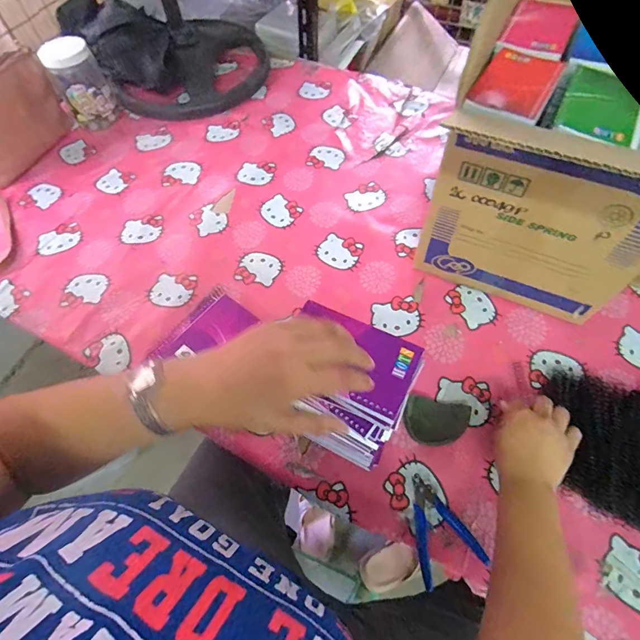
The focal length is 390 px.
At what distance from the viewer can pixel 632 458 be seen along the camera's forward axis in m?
0.481

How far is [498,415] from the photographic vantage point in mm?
554

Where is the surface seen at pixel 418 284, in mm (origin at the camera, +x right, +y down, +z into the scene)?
(167, -60, 667)

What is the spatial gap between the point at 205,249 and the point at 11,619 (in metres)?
0.617

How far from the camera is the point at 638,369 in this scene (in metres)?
0.584

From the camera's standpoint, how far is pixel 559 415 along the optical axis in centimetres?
48.1

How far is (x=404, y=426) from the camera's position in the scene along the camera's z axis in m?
0.555

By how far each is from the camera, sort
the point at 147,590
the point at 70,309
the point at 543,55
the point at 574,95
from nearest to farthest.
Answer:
the point at 147,590, the point at 574,95, the point at 543,55, the point at 70,309

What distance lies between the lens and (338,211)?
76.1 centimetres

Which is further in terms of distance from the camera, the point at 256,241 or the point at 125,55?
the point at 125,55

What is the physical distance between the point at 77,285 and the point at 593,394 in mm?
845

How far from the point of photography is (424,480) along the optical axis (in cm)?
52.5

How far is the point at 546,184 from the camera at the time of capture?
1.504 feet

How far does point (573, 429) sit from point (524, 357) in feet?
0.471

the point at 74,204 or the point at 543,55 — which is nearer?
the point at 543,55

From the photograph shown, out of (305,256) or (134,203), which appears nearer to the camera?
(305,256)

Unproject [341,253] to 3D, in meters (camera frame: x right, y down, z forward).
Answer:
(0.039, -0.121, 0.716)

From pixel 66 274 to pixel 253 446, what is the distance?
48.1cm

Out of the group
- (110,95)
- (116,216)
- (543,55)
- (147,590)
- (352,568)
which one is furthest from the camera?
(352,568)

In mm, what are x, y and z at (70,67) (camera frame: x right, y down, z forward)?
(-520, -526, 814)

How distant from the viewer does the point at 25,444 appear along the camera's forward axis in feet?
1.027

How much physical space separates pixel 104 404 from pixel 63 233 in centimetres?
57.8

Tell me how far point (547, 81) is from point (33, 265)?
86.3 cm
